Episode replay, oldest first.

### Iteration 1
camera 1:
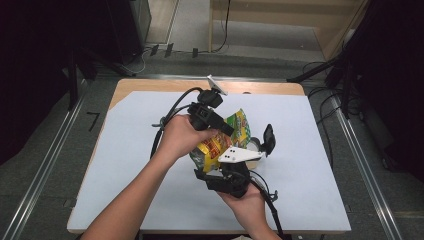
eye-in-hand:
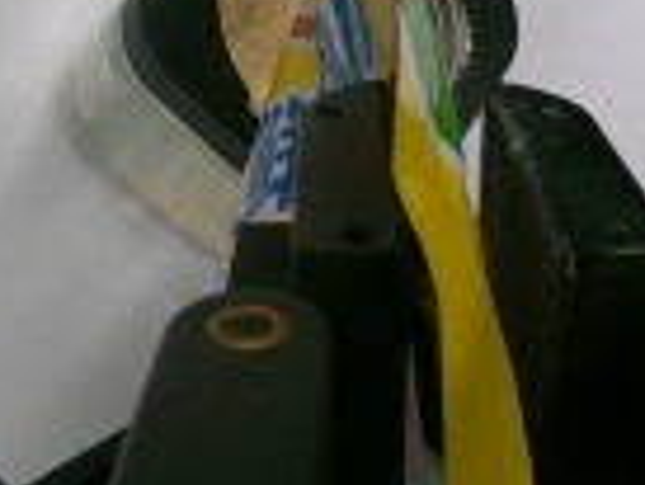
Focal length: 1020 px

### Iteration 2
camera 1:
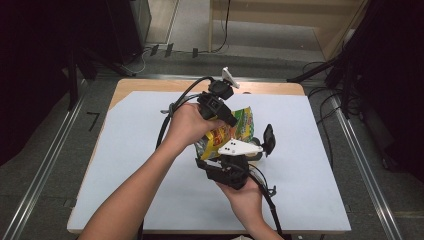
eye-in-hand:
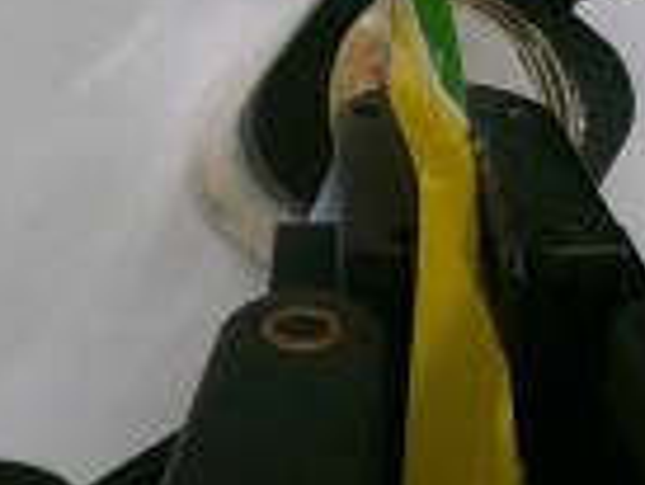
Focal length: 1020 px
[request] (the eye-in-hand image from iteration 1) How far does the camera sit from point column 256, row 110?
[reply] Its depth is about 8.2 inches.
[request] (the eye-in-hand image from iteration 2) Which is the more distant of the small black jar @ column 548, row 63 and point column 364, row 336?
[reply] The small black jar @ column 548, row 63 is further.
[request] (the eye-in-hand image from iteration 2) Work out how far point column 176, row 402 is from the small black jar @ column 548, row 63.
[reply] About 5.2 inches.
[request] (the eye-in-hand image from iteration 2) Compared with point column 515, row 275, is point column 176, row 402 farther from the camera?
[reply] Yes
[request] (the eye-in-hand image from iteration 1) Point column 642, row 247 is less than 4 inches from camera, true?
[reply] Yes
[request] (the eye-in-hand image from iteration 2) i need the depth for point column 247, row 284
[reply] Roughly 11.1 inches.
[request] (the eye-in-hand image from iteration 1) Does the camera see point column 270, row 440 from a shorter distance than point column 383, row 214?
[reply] Yes
